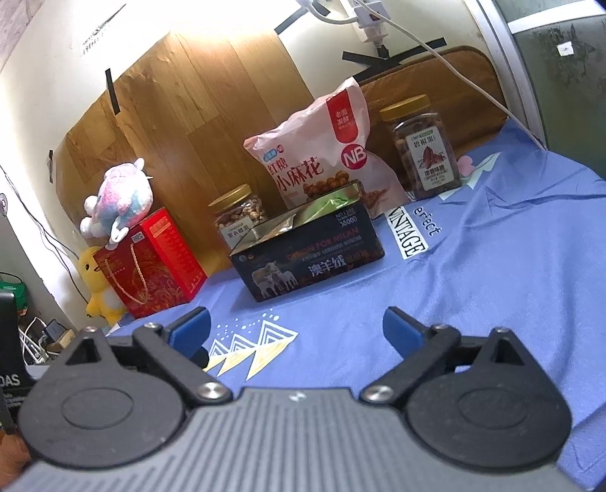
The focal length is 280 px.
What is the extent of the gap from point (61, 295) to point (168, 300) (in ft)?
1.56

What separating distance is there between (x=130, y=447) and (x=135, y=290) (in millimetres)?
625

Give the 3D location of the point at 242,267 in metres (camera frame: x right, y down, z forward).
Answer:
(-0.075, 0.036, 0.390)

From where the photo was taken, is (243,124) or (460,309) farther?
(243,124)

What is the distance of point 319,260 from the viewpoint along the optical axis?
36.8 centimetres

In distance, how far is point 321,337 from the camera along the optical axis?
0.897 feet

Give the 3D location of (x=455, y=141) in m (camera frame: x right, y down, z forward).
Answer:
(0.314, -0.196, 0.463)

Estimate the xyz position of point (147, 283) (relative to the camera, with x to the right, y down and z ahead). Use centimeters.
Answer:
(-32.0, 9.0, 54.3)

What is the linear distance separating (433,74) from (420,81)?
0.03 meters

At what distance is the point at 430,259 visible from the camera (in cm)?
28.5

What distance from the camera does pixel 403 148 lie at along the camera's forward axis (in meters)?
0.41

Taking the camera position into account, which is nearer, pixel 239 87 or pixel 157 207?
pixel 239 87

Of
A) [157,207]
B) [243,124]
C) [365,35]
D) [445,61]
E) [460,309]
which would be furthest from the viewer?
[157,207]

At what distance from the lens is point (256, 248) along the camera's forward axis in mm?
375

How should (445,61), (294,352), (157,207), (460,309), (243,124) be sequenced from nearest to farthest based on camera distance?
(460,309), (294,352), (445,61), (243,124), (157,207)

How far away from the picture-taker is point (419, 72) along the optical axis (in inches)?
16.44

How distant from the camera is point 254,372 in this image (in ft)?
0.89

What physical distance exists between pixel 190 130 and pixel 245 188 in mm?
183

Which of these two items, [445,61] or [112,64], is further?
[112,64]

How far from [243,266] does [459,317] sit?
284 millimetres

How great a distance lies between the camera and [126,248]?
51.2cm

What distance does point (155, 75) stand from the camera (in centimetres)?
46.9

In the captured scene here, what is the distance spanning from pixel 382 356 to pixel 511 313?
0.12m
